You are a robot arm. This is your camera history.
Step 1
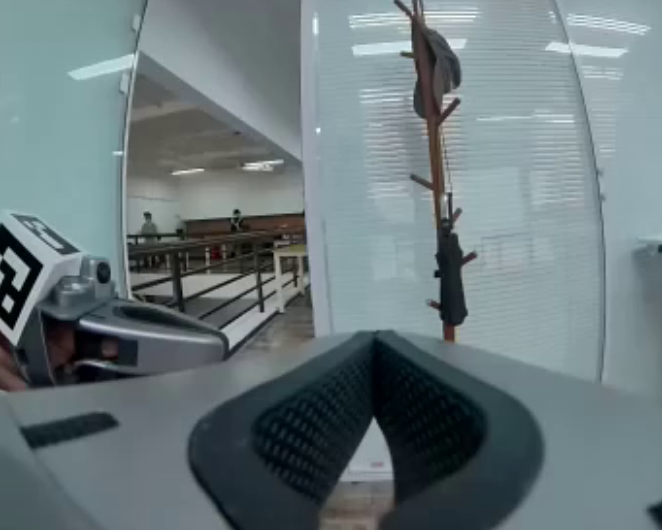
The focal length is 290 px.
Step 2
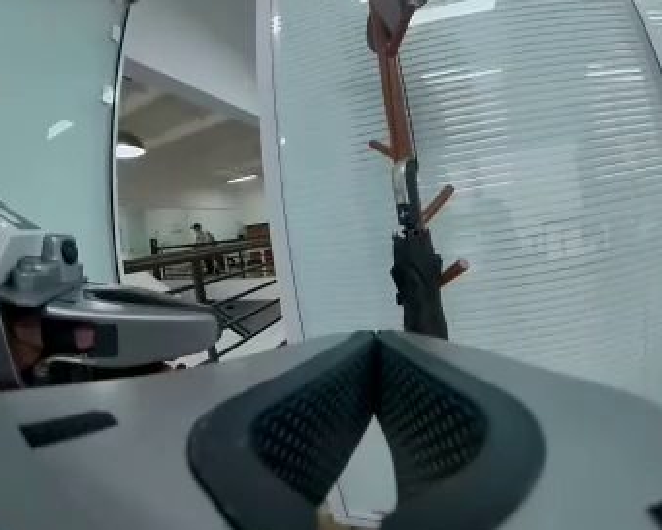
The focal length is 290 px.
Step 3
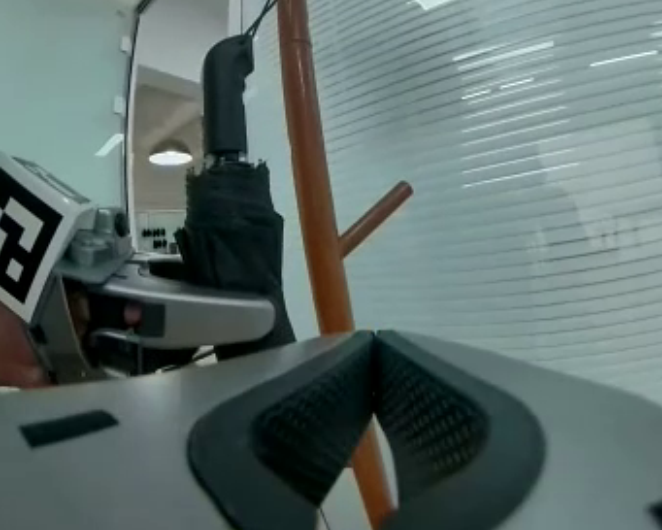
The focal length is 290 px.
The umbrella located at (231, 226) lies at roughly 17.6cm from the camera.
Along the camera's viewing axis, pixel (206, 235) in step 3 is 17.2cm out.
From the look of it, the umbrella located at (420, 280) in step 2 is 37.1cm from the camera.
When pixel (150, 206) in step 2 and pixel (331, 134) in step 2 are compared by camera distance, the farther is pixel (150, 206) in step 2.
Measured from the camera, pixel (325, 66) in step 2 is 67.6cm away.
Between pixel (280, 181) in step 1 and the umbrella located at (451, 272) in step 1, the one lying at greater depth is pixel (280, 181) in step 1.
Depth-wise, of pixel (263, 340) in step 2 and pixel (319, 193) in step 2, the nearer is pixel (319, 193) in step 2.
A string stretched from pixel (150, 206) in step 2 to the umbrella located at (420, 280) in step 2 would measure 507.1cm.
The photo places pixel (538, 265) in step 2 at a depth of 58.8cm.
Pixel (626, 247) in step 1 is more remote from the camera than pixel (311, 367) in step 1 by 71.1cm.
